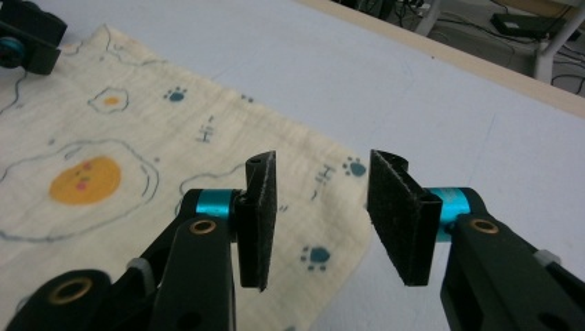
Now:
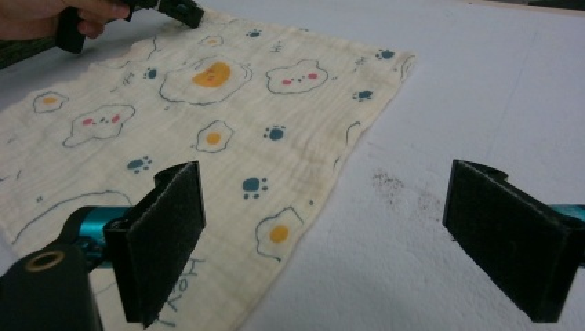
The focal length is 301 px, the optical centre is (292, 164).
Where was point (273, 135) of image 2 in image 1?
hidden
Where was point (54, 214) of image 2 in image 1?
out of view
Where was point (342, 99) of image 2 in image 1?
hidden
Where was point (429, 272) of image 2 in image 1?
out of view
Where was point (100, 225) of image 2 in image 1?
on the gripper
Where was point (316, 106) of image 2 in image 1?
hidden
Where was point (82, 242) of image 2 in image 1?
on the gripper
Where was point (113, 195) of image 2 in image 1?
out of view
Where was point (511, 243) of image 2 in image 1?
on the gripper
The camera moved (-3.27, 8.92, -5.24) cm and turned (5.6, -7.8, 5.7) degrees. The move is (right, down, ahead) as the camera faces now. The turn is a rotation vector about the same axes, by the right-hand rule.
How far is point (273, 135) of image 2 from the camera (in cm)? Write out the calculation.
In image 1: hidden, so can't triangulate
Depth ~ 20.8 cm
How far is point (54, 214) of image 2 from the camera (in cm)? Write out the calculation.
In image 1: out of view, so can't triangulate
Depth ~ 17.9 cm
